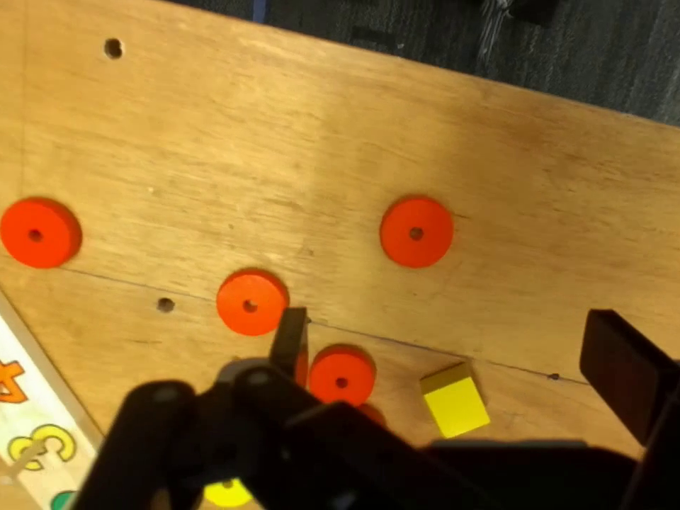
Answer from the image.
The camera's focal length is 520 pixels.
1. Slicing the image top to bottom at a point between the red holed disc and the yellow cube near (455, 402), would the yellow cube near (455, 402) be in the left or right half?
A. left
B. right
B. right
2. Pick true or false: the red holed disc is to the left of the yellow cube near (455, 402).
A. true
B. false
A. true
